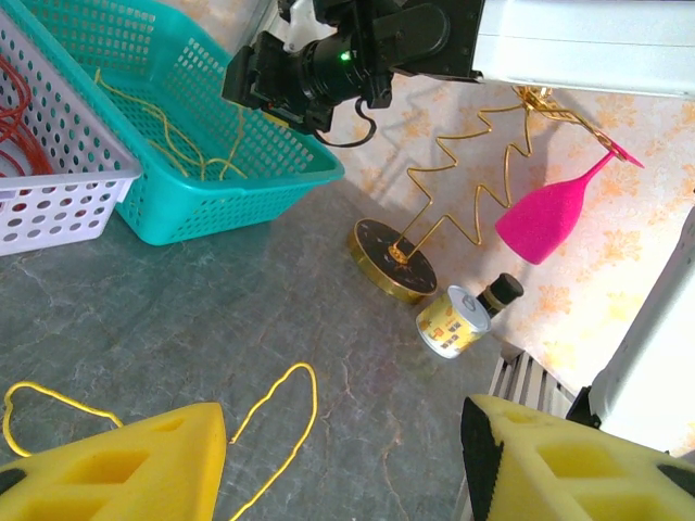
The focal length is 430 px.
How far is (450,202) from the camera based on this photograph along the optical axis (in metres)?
0.71

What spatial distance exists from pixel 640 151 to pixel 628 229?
0.11 metres

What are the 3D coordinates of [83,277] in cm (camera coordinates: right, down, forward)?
(-20.2, 1.2, 33.1)

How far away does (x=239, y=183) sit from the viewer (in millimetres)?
351

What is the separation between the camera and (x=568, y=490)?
0.187ft

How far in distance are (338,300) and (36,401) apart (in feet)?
1.02

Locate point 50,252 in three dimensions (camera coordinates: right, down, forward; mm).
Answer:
(-227, -7, 329)

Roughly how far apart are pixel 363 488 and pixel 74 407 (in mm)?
220

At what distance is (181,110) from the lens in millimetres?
587

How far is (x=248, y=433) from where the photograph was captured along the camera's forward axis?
319mm

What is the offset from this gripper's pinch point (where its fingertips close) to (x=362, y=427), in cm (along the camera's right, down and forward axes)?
(1.7, 11.6, 29.5)

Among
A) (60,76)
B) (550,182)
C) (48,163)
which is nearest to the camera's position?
(60,76)

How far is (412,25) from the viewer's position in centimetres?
31.3

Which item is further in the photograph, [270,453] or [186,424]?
[270,453]

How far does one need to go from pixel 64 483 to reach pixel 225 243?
1.345 ft

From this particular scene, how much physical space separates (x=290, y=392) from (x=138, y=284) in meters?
0.16

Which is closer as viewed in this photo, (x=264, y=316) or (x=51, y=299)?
(x=51, y=299)

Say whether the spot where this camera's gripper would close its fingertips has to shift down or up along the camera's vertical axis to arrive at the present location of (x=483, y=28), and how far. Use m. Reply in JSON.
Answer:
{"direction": "up", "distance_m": 0.198}

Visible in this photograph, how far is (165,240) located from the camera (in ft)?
1.28

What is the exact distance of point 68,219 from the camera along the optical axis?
318mm

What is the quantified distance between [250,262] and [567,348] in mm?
526

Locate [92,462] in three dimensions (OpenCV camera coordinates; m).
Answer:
(-0.041, 0.033, 0.070)

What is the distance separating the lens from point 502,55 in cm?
29.8

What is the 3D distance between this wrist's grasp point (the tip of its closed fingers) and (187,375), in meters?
0.27

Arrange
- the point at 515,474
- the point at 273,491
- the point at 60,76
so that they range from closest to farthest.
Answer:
the point at 515,474, the point at 273,491, the point at 60,76

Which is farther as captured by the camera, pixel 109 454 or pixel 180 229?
pixel 180 229

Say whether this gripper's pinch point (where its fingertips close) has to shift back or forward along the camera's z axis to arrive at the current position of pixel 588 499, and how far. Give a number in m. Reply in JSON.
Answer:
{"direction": "back", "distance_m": 0.037}
